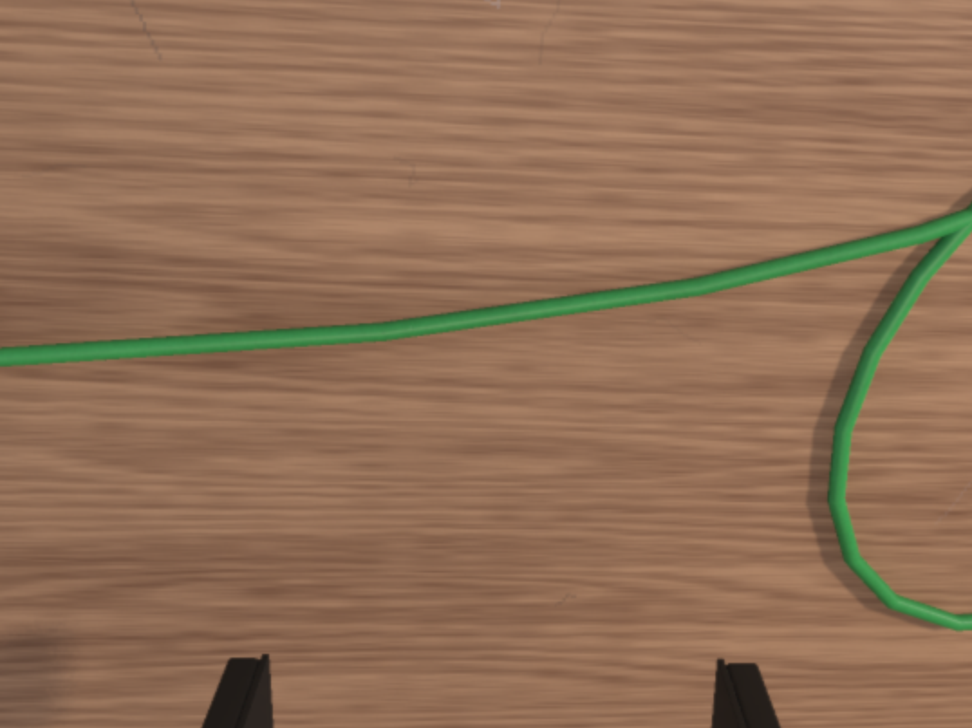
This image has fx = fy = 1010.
claw tip to the spot at pixel (922, 577) distance: 128 mm.
